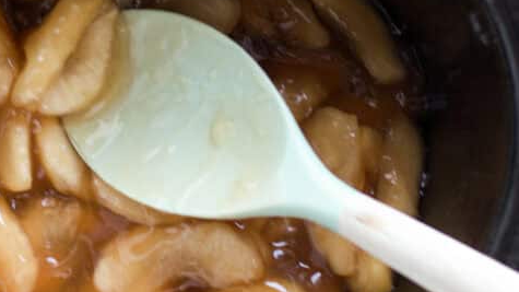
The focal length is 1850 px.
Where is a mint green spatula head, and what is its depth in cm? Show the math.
Position in the image: (197, 128)
Endpoints: (119, 76), (320, 208)
Size in pixels = √((320 − 119)² + (208 − 76)²) = 240 px
Physical size ≈ 8.1 cm
Depth = focal length × physical size / size in pixels = 1850 × 8.1 / 240 = 62.4 cm
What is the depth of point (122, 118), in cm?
63.4
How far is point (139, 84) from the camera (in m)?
0.635
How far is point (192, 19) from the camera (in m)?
0.634
